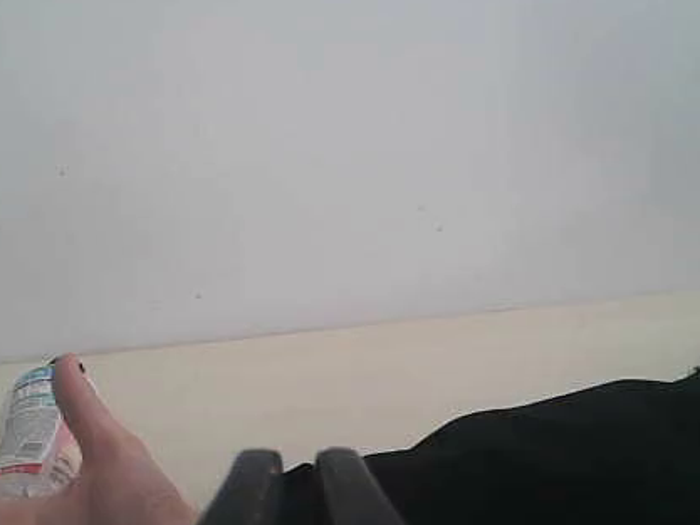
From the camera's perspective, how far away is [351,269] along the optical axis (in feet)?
2.329

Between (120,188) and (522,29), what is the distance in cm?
34.1

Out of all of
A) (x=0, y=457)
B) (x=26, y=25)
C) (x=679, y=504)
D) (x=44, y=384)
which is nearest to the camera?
(x=679, y=504)

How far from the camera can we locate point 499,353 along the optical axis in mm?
654

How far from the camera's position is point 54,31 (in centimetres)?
62.6

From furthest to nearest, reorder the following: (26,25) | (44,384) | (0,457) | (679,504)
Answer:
(26,25) > (44,384) > (0,457) > (679,504)

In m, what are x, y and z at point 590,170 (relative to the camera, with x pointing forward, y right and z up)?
(0.685, 0.192, 0.074)

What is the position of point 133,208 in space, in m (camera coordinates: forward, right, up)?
(0.682, -0.181, 0.045)

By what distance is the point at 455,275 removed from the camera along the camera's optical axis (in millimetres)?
716

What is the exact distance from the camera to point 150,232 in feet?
2.263

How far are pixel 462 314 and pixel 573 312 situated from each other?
0.299 ft

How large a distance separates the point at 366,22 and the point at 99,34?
0.204 meters

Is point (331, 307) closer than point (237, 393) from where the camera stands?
No

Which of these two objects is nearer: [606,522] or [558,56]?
[606,522]

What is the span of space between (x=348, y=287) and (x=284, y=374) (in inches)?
4.13

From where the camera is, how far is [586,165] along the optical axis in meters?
0.683

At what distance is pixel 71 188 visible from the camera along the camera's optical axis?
2.207 ft

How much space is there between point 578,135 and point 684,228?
0.125 meters

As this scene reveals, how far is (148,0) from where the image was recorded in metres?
0.621

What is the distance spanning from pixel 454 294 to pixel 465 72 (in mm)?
188

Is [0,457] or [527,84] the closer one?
[0,457]

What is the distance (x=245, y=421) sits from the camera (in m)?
0.590

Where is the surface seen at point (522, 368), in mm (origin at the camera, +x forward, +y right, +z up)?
(631, 129, -80)
